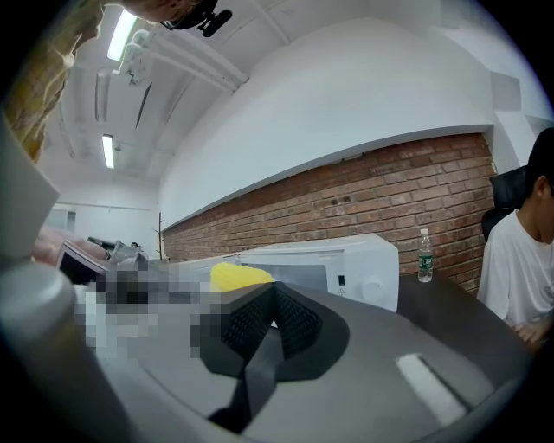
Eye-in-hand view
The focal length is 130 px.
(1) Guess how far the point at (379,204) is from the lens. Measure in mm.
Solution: 571
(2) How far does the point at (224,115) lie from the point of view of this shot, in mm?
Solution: 1190
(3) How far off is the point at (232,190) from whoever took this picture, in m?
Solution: 1.010
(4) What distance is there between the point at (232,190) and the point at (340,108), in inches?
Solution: 36.5
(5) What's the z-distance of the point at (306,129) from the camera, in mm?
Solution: 665
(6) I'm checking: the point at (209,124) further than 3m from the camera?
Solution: no
